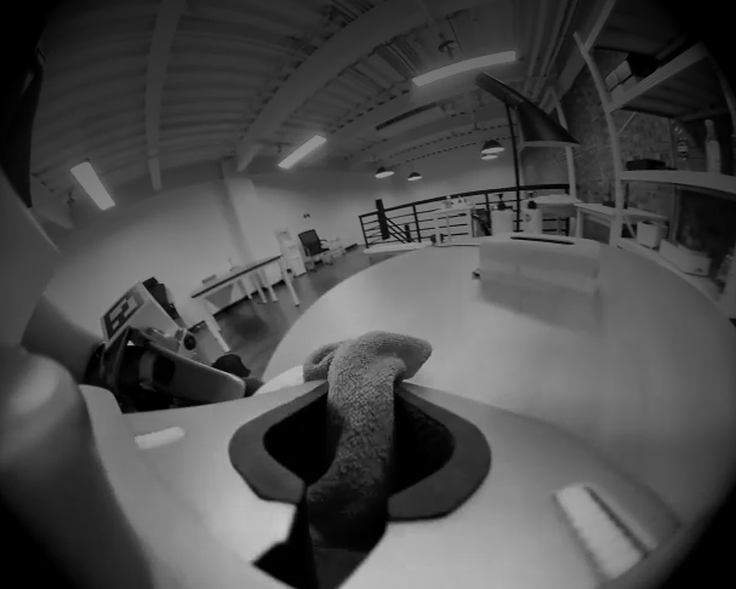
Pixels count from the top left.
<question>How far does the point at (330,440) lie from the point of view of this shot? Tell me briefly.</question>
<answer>0.08 metres, roughly.</answer>
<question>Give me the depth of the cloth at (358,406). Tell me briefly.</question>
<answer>Approximately 0.08 metres.</answer>
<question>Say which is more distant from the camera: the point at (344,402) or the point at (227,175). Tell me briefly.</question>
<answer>The point at (227,175).</answer>
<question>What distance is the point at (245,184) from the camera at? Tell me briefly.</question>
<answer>Close to 2.77 metres.</answer>
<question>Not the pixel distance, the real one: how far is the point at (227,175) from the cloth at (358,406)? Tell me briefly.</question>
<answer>Best guess: 4.16 metres.</answer>
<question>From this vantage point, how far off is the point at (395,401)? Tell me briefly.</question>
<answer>The point at (395,401) sits about 0.09 metres away.</answer>
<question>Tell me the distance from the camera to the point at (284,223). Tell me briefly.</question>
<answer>The camera is 3.56 metres from the point at (284,223).</answer>
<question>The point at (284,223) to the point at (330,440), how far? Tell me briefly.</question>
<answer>It comes to 4.21 metres.</answer>
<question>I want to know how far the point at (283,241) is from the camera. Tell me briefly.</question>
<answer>It's about 3.48 metres away.</answer>
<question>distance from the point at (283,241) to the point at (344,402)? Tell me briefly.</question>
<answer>My estimate is 3.98 metres.</answer>
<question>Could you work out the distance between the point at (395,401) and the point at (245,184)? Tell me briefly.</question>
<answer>4.15 metres or so.</answer>
